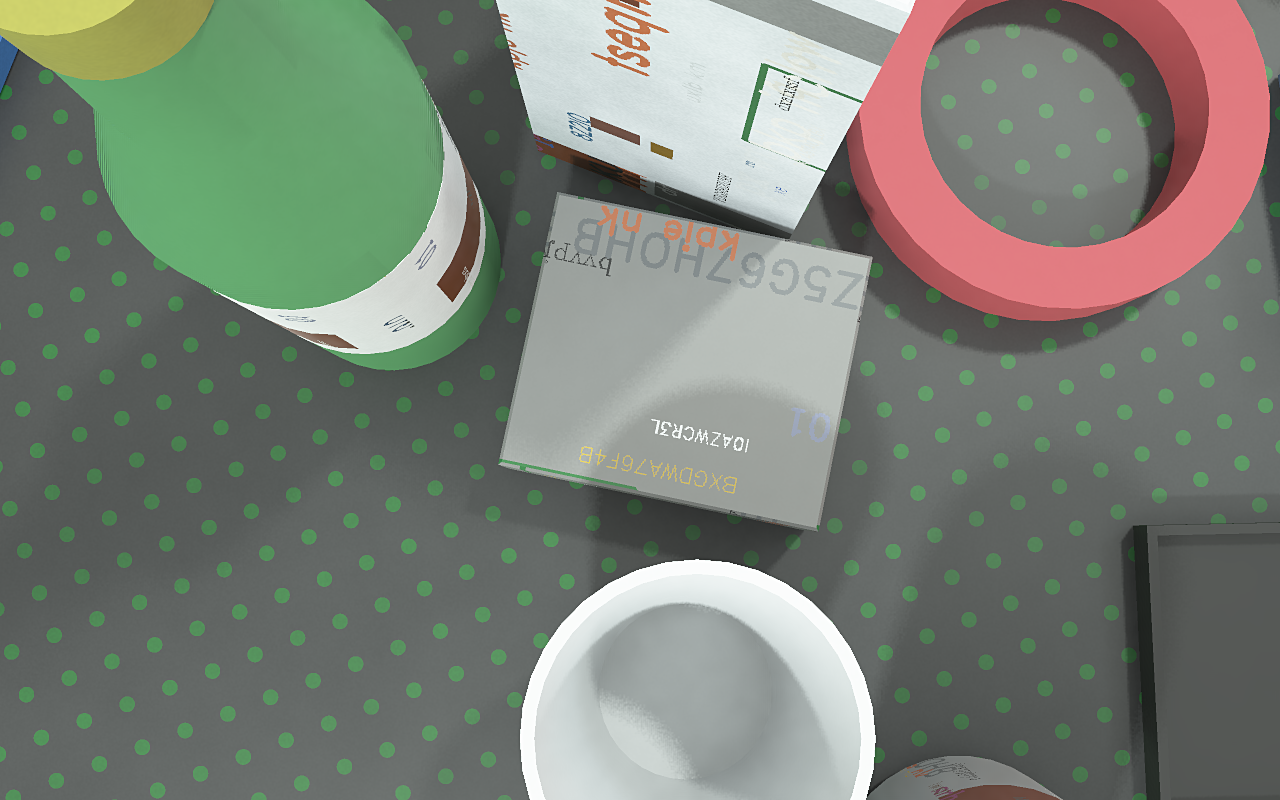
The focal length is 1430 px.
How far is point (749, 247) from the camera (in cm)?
36.5
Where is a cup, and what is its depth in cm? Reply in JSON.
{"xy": [697, 694], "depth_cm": 38.2}
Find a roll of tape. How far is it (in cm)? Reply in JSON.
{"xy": [1084, 279], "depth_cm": 37.1}
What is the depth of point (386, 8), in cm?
40.2
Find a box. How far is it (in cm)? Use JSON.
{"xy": [686, 362], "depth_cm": 36.2}
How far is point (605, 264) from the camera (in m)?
0.365
